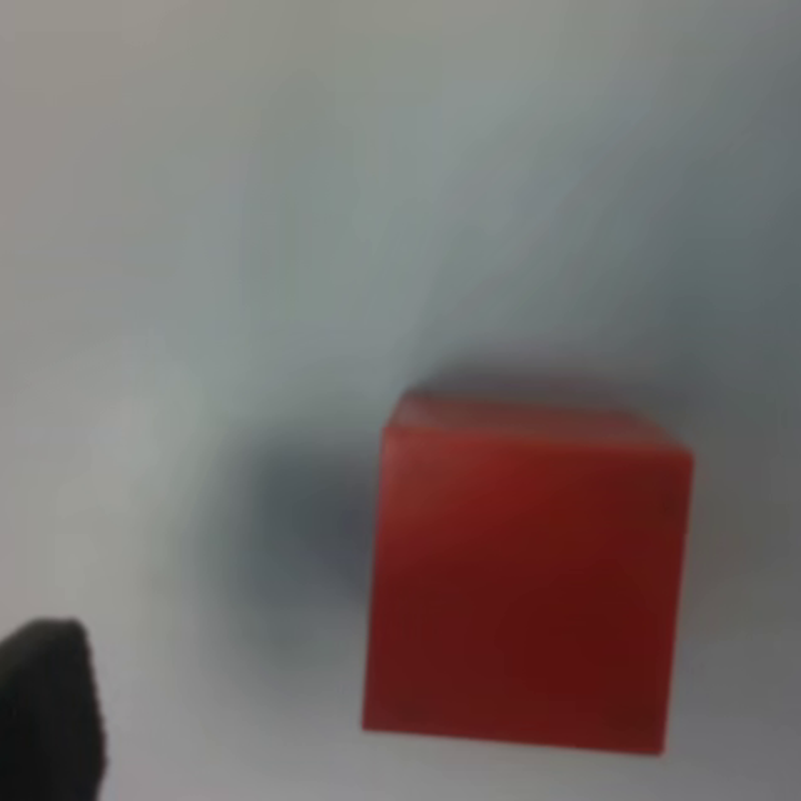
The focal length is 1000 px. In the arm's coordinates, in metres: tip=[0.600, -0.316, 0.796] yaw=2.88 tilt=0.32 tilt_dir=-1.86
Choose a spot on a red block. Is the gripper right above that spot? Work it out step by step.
Red block: at (526, 569)
Going straight down, the gripper lands at: (472, 631)
Gap right in the picture: about 0.007 m
Gap up in the picture: about 0.008 m
Picture right, in the arm's axes = (cos(yaw), sin(yaw)) = (cos(2.88), sin(2.88)) = (-0.966, 0.259)
Picture up, in the arm's axes = (-sin(yaw), cos(yaw)) = (-0.259, -0.966)
Move = gap right * picture right + gap up * picture up = 0.007 * (-0.966, 0.259) + 0.008 * (-0.259, -0.966) = (-0.009, -0.006) m
New position = tip + move = (0.600, -0.316) + (-0.009, -0.006) = (0.591, -0.322) m
Distance to move = sqrt((-0.009)^2 + (-0.006)^2) = 0.011 m
Lined up (within 0.02 m)? 0.011 < 0.02, so yes
